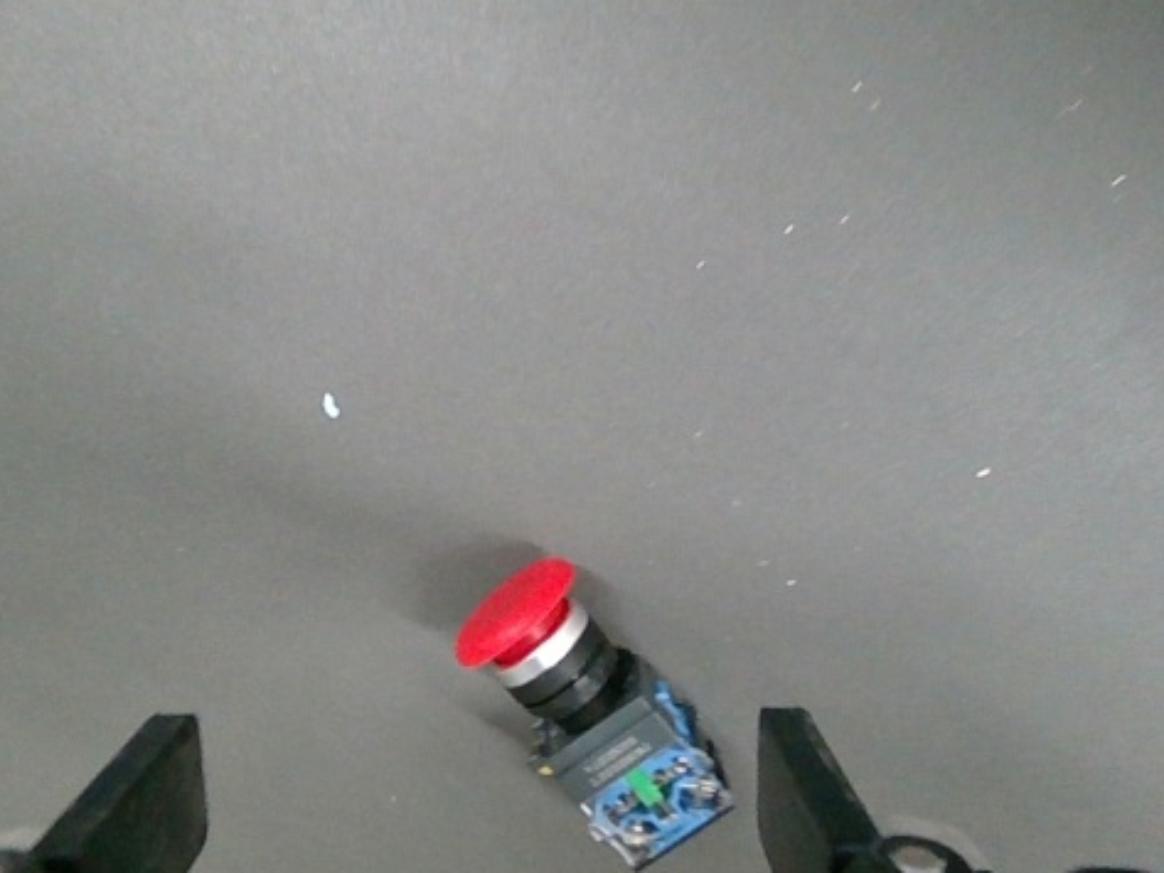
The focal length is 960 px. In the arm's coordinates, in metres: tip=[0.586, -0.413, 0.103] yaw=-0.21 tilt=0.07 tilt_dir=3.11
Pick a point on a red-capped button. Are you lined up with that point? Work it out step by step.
Red-capped button: pixel (522, 613)
Where the gripper would land: (524, 634)
Gap right in the image: about 0.000 m
Gap up in the image: about 0.005 m
Image right, in the arm's axes = (cos(yaw), sin(yaw)) = (cos(-0.21), sin(-0.21)) = (0.978, -0.208)
Image up, in the arm's axes = (-sin(yaw), cos(yaw)) = (0.208, 0.978)
Move = gap right * image right + gap up * image up = 0.000 * (0.978, -0.208) + 0.005 * (0.208, 0.978) = (0.001, 0.005) m
New position = tip + move = (0.586, -0.413) + (0.001, 0.005) = (0.587, -0.408) m
Length of the move = sqrt(0.001^2 + 0.005^2) = 0.005 m
Lined up (within 0.02 m)? 0.005 < 0.02, so yes
